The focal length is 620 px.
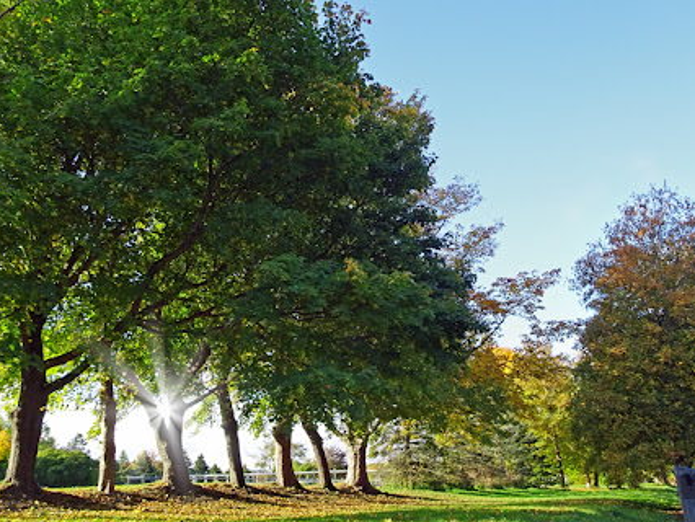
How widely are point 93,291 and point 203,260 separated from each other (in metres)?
3.01

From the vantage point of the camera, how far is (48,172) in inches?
532

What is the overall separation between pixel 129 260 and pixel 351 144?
19.3 feet

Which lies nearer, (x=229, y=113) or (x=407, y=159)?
(x=229, y=113)

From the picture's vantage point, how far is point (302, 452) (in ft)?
177

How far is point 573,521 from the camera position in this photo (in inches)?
580

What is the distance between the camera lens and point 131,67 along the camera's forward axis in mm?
12785

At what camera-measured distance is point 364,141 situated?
16.0 metres

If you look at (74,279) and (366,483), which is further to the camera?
(366,483)

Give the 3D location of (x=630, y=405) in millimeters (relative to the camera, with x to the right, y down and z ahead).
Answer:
(10101, 5138, 21779)

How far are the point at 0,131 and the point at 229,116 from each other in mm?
5066

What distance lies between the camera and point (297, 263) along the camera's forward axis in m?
13.2

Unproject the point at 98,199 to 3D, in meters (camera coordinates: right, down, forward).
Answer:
(-5.02, -1.25, 12.79)

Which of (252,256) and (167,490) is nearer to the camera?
(252,256)

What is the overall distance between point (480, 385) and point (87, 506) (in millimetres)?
12937

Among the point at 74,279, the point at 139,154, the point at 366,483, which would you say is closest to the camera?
the point at 139,154

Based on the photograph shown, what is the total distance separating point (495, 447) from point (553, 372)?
19.1m

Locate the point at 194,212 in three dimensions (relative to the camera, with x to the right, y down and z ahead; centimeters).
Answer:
(-362, -116, 1495)

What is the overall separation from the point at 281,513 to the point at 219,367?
167 inches

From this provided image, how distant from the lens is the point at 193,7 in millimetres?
13765

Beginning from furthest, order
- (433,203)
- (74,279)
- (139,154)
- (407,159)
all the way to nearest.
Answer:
1. (433,203)
2. (407,159)
3. (74,279)
4. (139,154)

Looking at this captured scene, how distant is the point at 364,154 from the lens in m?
15.3

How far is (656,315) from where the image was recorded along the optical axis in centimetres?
2291
